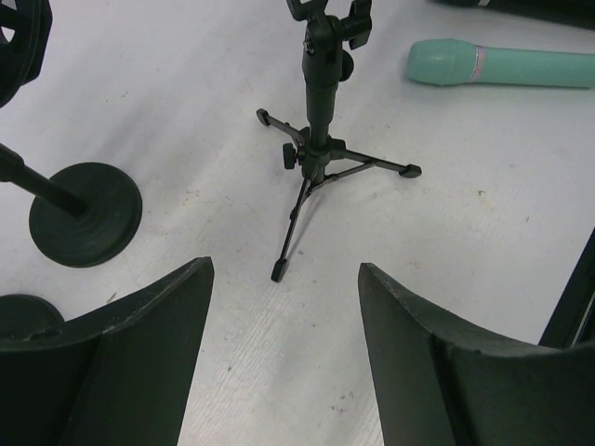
Where would the stand at (85, 213) land, bottom or top, once the image is given a quarter-turn counterclockwise?
[a] top [b] bottom
Answer: b
As the wrist camera sees it, which direction, right or left, takes the gripper away from contact with the microphone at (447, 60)?
[a] right [b] left
Answer: b
If a wipe transition reveals the image starting from the left edge, is the gripper revealed before or after the microphone?
[a] after [b] before
Answer: b
